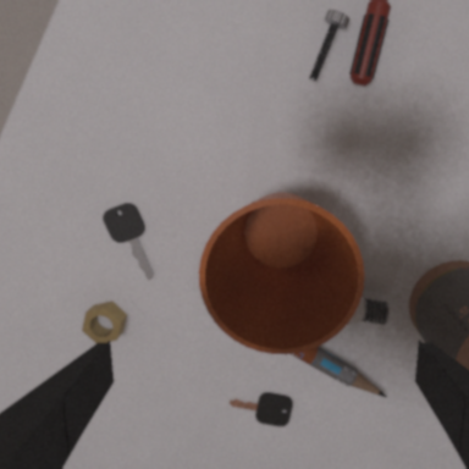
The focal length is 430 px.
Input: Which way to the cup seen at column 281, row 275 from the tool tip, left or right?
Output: Right, as far as I can tell.
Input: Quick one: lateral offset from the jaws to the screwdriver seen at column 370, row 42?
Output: Best guess: 6.2 cm right.
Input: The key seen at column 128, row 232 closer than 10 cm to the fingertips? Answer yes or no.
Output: No.
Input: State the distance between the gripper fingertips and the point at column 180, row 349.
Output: About 19.8 cm straight-line.
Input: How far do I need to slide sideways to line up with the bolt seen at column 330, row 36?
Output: 3.9 cm right, approximately.
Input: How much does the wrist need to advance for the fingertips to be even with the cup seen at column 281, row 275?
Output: It's 14.7 cm.
